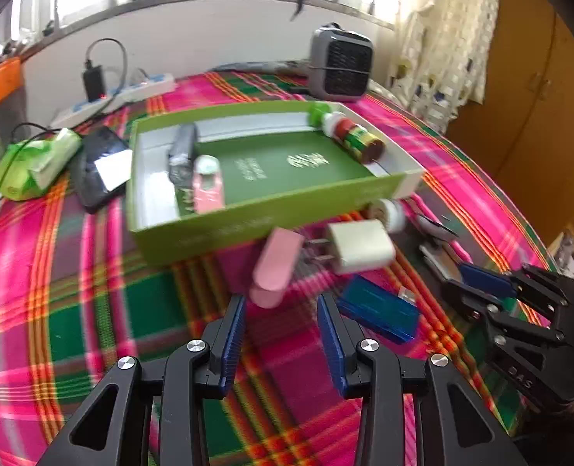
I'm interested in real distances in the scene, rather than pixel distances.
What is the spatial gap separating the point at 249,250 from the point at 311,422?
111mm

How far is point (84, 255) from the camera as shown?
131 mm

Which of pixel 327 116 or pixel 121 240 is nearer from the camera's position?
pixel 121 240

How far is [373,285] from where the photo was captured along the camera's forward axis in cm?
13.4

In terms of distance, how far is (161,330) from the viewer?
0.11 m

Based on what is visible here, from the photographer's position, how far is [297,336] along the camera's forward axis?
0.12 metres

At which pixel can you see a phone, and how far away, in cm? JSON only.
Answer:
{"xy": [102, 169], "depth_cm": 17.8}

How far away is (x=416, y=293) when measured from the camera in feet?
0.49

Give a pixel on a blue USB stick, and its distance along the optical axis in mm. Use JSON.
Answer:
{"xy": [378, 316], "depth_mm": 122}

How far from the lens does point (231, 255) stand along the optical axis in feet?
0.49

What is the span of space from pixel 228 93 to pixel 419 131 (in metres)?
0.34

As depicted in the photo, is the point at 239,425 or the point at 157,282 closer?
the point at 239,425

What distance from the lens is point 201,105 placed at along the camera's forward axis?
292mm

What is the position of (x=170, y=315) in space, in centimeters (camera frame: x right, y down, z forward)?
(-6.7, 4.7, 12.0)

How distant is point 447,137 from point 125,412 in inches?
46.76

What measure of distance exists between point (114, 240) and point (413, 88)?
742mm

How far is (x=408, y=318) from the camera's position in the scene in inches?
4.81

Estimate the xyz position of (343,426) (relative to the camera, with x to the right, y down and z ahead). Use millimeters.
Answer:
(30, 101, 92)

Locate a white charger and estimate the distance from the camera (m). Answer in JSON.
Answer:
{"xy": [362, 246], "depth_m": 0.144}

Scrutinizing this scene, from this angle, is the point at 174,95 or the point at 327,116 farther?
the point at 174,95

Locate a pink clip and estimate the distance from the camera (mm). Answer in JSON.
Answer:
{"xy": [277, 265], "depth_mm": 127}

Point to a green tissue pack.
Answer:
(37, 165)
